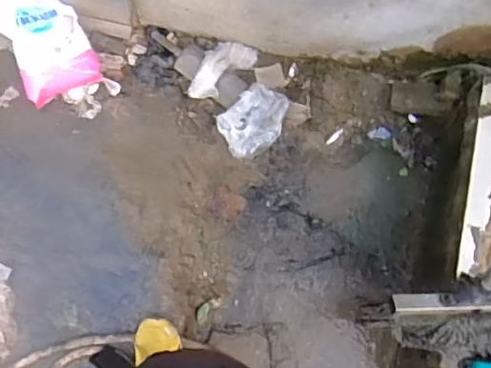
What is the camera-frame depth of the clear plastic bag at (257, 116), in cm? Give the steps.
Opposite edges: (228, 150), (286, 96)
Actual size parallel to the image plane ≈ 19.8 cm
Size in pixels = √((286 - 228)² + (150 - 96)²) = 79 px
Focal length ≈ 570 px
Distance from the camera = focal length · actual size / size in pixels = 570 · 19.8 / 79 = 142.9 cm
